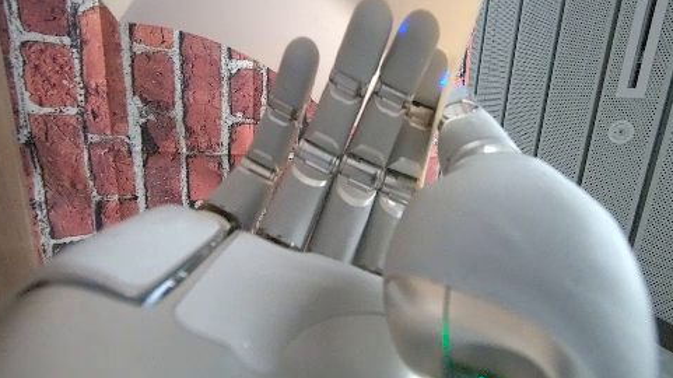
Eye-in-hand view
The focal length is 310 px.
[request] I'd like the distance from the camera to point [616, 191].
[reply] 1.030 meters
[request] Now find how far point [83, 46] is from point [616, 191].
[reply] 1.465 meters
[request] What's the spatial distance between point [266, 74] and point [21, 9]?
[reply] 0.334 meters
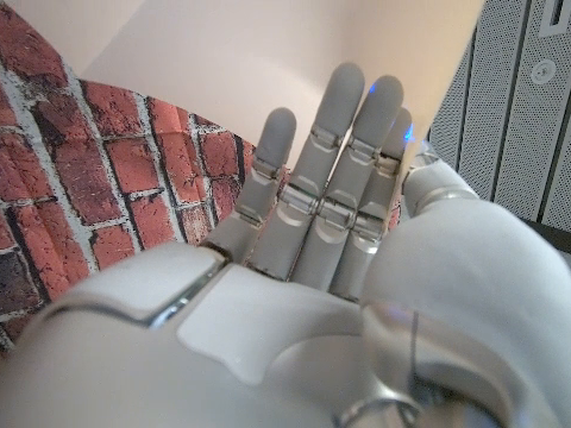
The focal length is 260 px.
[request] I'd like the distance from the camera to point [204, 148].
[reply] 0.507 meters
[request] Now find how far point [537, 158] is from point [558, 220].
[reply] 0.233 meters
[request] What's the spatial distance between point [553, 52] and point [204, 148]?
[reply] 1.181 meters
